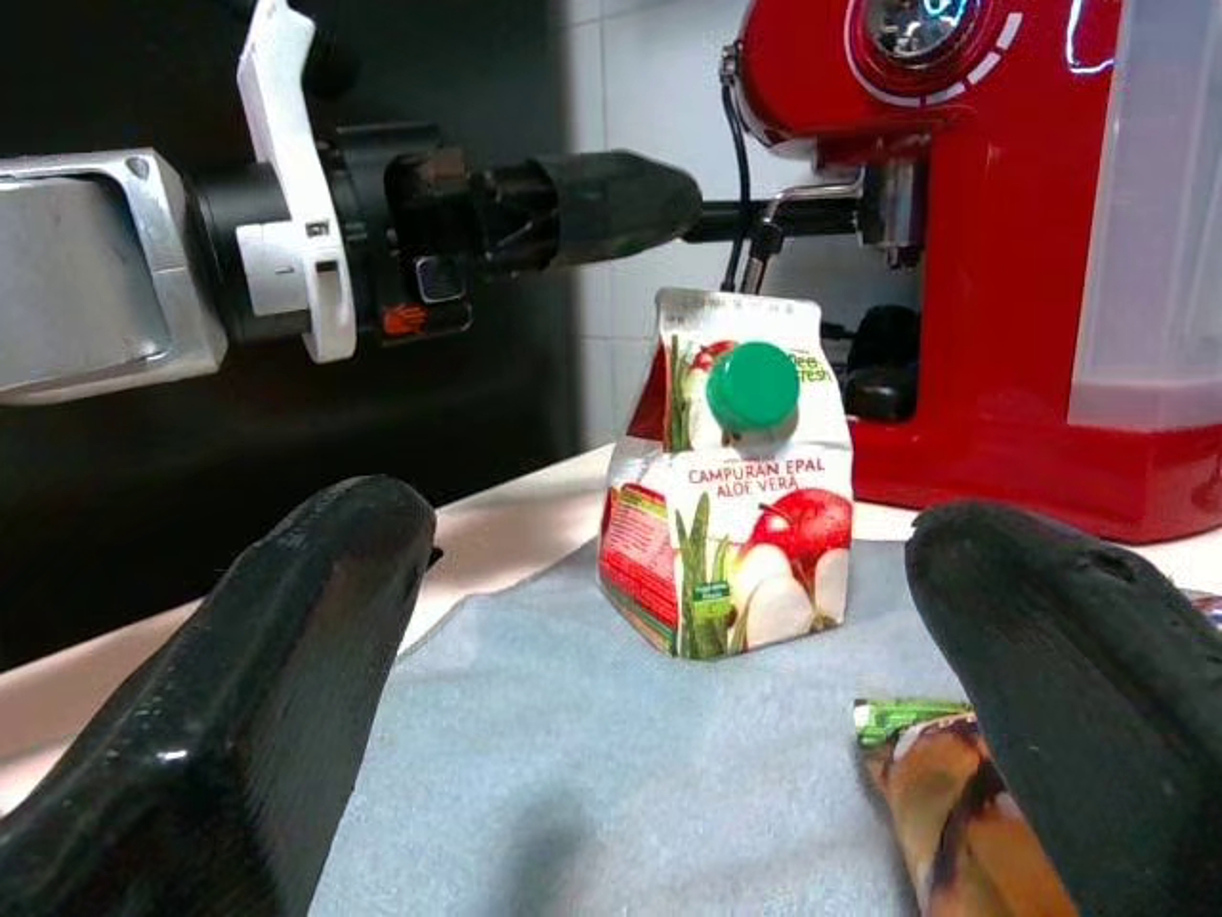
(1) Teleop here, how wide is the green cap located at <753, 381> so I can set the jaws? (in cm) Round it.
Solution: Just about 3 cm.
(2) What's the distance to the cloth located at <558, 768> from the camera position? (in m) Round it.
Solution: It's about 0.20 m away.
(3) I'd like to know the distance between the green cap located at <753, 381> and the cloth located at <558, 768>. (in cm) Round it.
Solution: 13 cm
